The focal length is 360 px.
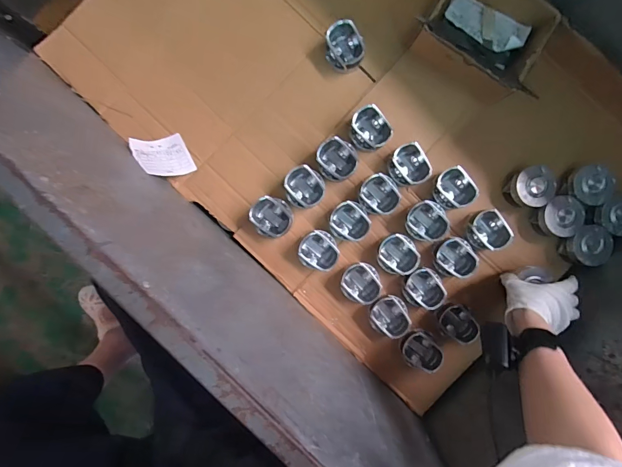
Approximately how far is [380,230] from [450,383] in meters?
0.340

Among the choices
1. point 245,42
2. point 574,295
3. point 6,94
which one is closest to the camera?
point 6,94

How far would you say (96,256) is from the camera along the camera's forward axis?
287 mm

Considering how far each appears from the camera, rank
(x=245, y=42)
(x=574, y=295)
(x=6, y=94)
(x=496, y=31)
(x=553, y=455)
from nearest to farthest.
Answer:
(x=553, y=455) → (x=6, y=94) → (x=574, y=295) → (x=496, y=31) → (x=245, y=42)

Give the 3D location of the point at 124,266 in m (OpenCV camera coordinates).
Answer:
(-0.154, 0.027, 0.293)

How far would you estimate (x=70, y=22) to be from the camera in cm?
67.5

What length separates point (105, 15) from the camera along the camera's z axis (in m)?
0.675

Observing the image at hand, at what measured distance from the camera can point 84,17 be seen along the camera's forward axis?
0.674m

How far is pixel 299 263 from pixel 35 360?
778mm

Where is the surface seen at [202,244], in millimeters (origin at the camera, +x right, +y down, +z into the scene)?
(-163, 17, 532)

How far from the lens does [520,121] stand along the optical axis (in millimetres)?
671

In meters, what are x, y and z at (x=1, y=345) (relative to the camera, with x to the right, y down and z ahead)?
(-0.807, 0.291, 0.926)

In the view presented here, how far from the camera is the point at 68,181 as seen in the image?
1.117 ft

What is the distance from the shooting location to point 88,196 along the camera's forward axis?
348 millimetres

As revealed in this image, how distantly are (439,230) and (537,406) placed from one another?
330 mm

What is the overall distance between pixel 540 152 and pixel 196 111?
27.67 inches

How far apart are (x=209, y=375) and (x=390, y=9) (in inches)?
27.09

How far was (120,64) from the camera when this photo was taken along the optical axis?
26.99 inches

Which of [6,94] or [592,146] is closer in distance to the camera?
[6,94]

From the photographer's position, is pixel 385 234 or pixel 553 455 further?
pixel 385 234

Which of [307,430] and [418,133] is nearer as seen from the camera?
[307,430]

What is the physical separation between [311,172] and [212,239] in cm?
20.9

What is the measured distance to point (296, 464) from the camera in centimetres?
28.9
